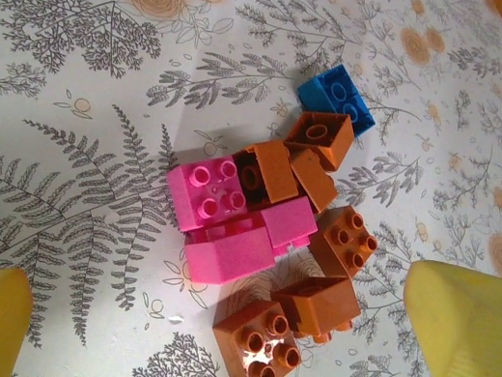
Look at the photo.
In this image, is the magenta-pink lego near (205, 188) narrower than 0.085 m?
Yep
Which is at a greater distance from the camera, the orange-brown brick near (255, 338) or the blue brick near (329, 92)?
The blue brick
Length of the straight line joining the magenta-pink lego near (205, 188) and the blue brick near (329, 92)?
~0.116 m
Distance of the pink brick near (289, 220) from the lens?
~0.190 m
